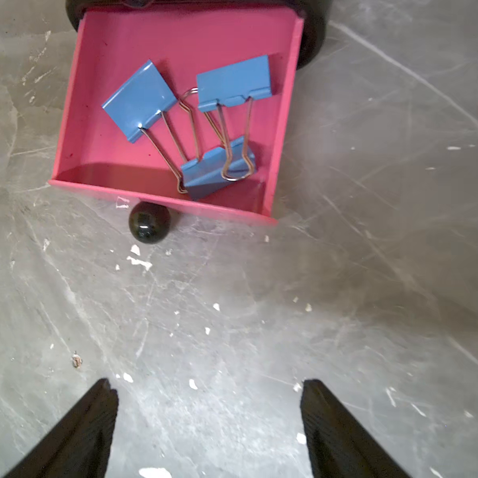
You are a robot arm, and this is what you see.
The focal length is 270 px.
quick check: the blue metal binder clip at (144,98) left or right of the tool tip Left.
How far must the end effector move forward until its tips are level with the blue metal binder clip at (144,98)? Roughly 17.3 cm.
